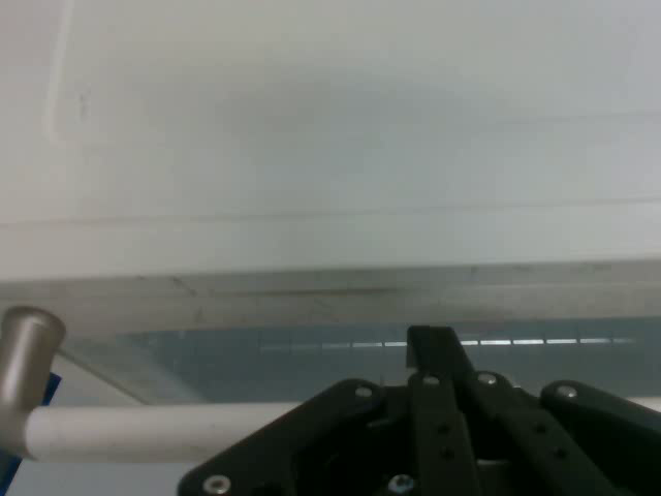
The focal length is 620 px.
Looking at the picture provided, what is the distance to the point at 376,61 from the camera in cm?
24.2

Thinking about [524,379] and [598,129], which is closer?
[598,129]

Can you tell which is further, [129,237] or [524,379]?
[524,379]

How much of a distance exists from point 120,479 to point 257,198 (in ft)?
1.147

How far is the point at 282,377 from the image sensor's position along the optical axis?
1.607 feet

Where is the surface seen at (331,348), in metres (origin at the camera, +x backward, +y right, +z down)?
(-0.496, 0.000, 0.081)

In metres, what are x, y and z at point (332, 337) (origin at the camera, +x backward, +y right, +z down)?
(-0.499, 0.001, 0.072)

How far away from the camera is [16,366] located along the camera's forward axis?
217 millimetres

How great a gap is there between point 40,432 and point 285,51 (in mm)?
163

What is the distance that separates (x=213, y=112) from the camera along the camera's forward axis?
238 mm

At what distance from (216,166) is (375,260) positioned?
0.227 feet

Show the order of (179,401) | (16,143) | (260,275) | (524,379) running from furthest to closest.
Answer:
(524,379), (179,401), (16,143), (260,275)

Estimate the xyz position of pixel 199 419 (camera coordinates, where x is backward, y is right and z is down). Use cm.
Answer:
(-20.1, -4.2, 5.5)

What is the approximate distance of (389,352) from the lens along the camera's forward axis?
491 mm

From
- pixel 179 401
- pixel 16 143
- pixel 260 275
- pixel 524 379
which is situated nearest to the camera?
pixel 260 275

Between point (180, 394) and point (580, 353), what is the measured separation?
300 millimetres

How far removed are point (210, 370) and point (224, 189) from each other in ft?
0.980

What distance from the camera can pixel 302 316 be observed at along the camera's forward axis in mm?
234

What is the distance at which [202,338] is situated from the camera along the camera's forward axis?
1.640ft

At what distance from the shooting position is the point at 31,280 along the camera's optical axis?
0.698ft

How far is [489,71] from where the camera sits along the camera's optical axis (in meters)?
0.236

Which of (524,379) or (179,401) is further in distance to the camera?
(524,379)
